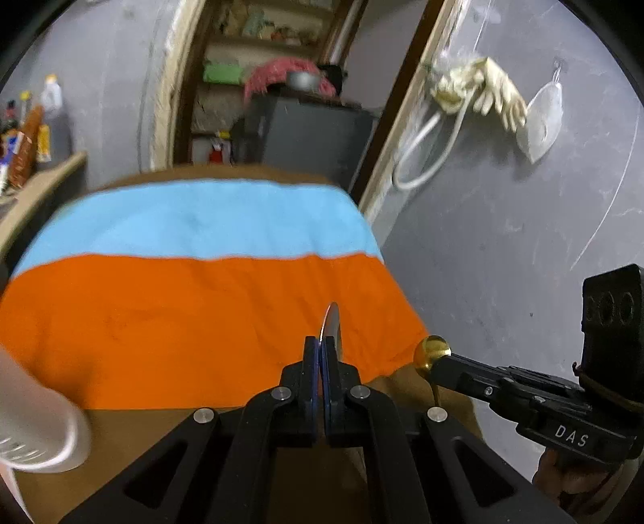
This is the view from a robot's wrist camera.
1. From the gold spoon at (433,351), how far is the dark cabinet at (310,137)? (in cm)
105.5 cm.
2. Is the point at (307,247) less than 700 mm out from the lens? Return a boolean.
True
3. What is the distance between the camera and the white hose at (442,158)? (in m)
0.640 m.
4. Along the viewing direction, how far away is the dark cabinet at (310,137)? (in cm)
95.0 cm.
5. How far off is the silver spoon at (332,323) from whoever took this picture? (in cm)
13.8 cm.
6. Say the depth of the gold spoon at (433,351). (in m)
0.140 m.
